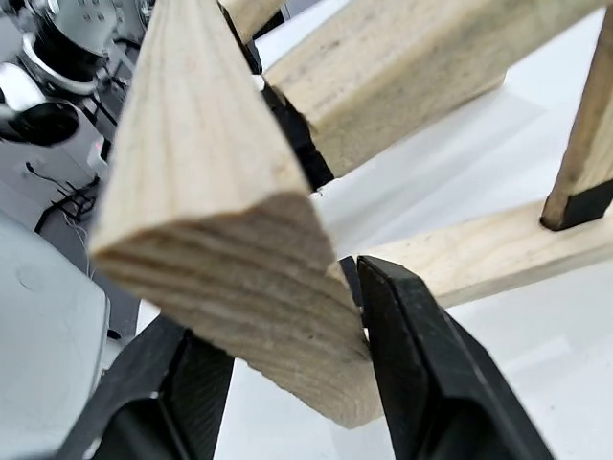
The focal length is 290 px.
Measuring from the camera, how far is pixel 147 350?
0.061 metres

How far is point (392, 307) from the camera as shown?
0.067m

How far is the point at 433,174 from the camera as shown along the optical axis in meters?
0.232

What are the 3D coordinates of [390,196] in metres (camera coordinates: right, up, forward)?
(0.071, 0.042, 0.240)

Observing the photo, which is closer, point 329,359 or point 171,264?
point 171,264

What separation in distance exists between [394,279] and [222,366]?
48mm

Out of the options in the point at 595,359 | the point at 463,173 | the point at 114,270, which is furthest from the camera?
the point at 463,173

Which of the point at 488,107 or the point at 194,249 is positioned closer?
the point at 194,249

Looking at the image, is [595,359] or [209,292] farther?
[595,359]

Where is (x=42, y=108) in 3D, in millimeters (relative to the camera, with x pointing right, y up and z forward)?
(-242, 129, 266)

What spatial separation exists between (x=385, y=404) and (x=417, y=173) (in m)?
0.208

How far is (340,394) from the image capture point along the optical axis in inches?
3.58

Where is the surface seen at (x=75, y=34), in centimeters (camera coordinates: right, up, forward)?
(-19.6, 18.2, 24.4)

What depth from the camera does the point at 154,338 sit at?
0.062 m

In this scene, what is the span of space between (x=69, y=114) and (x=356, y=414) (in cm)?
35.7

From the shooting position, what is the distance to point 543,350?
146 mm

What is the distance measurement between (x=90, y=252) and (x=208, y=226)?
0.017 m

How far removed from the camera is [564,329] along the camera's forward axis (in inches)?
5.73

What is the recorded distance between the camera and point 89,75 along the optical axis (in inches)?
10.79

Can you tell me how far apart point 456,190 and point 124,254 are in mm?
223

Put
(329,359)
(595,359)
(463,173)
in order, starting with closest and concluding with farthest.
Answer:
(329,359)
(595,359)
(463,173)

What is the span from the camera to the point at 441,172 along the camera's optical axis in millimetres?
229

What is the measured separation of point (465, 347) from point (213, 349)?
0.176ft
